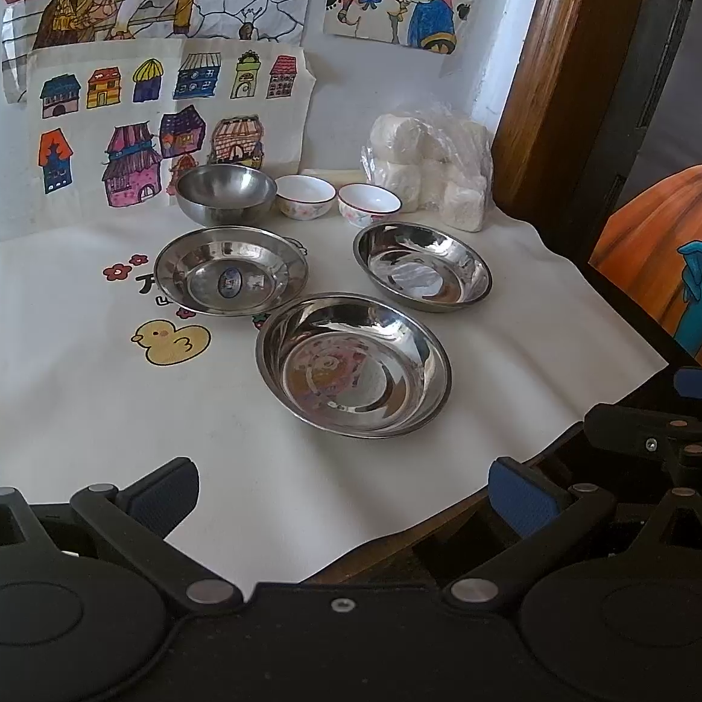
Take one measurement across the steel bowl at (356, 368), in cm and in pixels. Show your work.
True size ≈ 16.7 cm
Edge pixels: (258, 334), (447, 397)
Size in the image = √((447 − 258)² + (397 − 334)²) = 199 px
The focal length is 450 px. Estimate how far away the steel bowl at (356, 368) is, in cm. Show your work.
Depth = focal length × true size ÷ size in the image = 450 × 16.7 ÷ 199 = 37.8 cm
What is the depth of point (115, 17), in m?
0.34
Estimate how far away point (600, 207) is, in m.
0.78
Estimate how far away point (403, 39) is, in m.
0.55
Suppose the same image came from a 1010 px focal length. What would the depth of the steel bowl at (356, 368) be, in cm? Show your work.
Depth = focal length × true size ÷ size in the image = 1010 × 16.7 ÷ 199 = 84.8 cm
